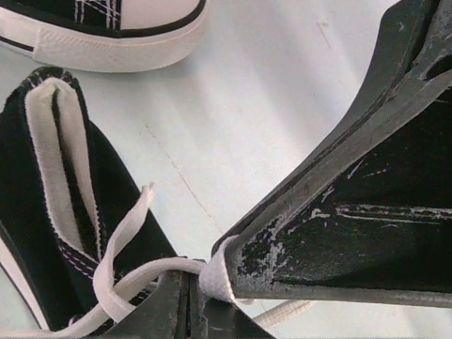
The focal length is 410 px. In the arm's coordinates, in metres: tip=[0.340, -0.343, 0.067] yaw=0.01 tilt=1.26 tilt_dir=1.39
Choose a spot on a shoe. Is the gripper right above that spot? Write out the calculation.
Shoe: at (86, 31)
Going straight down, the gripper lands at: (189, 267)
Error right in the image ≈ -0.040 m
Error up in the image ≈ 0.114 m
Image right, in the arm's axes = (cos(yaw), sin(yaw)) = (cos(0.01), sin(0.01)) = (1.000, 0.010)
Image up, in the arm's axes = (-sin(yaw), cos(yaw)) = (-0.010, 1.000)
Move = error right × image right + error up × image up = -0.040 × (1.000, 0.010) + 0.114 × (-0.010, 1.000) = (-0.041, 0.114) m
Target = tip + move = (0.340, -0.343) + (-0.041, 0.114) = (0.299, -0.229) m
Length of the move = √((-0.041)² + 0.114²) = 0.121 m
Lined up (within 0.02 m)? 0.121 ≥ 0.02, so no
